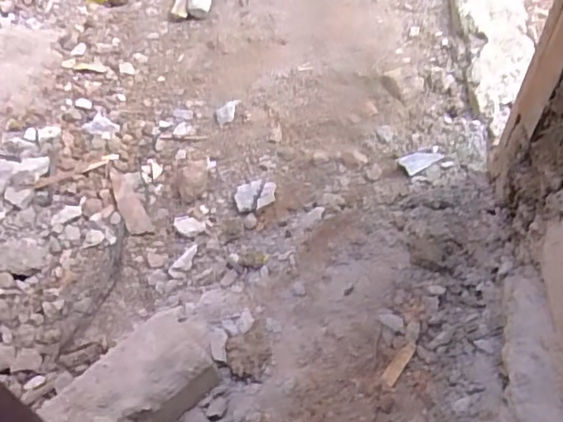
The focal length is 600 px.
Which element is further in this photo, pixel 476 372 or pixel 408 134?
pixel 408 134

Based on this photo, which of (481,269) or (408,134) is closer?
(481,269)

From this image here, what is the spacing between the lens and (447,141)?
2.703 ft

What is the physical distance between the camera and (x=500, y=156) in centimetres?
72.2

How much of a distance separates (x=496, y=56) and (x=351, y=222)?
1.112 ft

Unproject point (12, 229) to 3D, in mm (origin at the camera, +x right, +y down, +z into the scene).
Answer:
(-396, 27, 879)

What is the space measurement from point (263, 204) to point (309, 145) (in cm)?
12.3

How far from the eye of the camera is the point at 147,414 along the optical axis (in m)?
0.652

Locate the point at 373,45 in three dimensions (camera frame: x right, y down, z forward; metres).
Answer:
(0.149, -0.269, 0.971)

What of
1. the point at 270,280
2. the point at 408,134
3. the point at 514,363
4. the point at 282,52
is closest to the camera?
the point at 514,363

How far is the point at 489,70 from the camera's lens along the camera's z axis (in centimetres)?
85.9

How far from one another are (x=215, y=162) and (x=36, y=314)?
330 mm

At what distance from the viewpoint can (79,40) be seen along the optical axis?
3.710ft

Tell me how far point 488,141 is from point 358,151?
0.573 ft

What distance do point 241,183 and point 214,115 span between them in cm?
16.2

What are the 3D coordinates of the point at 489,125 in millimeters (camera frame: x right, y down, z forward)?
(279, -114, 799)

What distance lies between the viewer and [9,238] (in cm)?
87.1

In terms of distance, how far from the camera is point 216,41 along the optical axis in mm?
1058

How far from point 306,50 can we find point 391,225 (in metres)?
0.365

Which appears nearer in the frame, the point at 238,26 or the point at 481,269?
the point at 481,269

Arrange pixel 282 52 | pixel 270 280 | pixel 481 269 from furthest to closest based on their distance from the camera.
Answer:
1. pixel 282 52
2. pixel 270 280
3. pixel 481 269

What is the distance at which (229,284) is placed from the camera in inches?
31.45

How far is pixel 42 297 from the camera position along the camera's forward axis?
81.1cm
